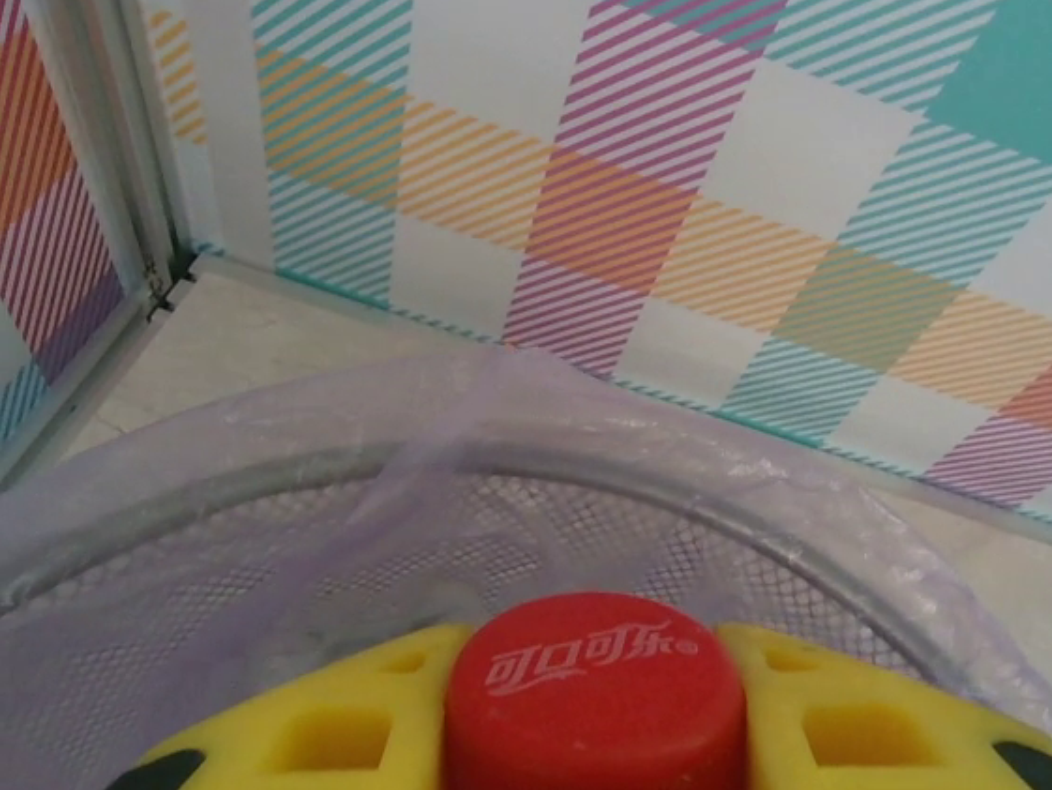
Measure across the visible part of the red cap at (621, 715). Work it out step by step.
Physical size ≈ 2.8 cm
Edges: (445, 715), (743, 715)
Size in the image = 743 − 445 = 298 px
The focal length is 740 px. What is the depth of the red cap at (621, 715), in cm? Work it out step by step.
Depth = focal length × physical size ÷ size in the image = 740 × 2.8 ÷ 298 = 7.0 cm
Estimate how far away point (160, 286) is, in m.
0.509
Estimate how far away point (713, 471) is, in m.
0.169
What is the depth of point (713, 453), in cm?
16.9
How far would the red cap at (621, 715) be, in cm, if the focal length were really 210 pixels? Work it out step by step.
Depth = focal length × physical size ÷ size in the image = 210 × 2.8 ÷ 298 = 2.0 cm
